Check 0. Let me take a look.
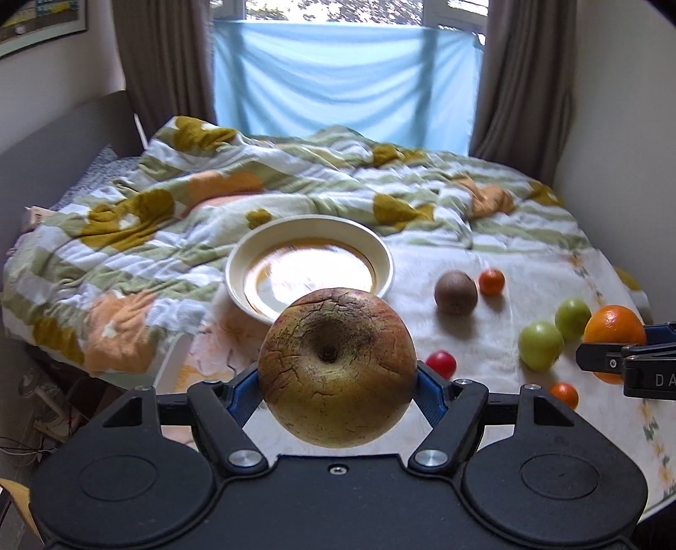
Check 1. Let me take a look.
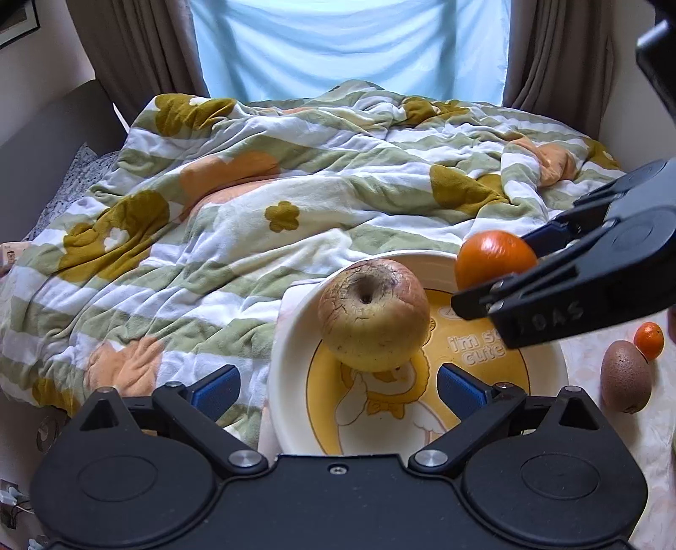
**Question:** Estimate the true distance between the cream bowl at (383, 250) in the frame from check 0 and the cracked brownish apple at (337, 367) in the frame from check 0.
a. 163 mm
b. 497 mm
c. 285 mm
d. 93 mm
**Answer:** c.

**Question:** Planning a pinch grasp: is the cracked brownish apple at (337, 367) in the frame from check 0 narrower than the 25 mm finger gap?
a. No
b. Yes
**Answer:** a.

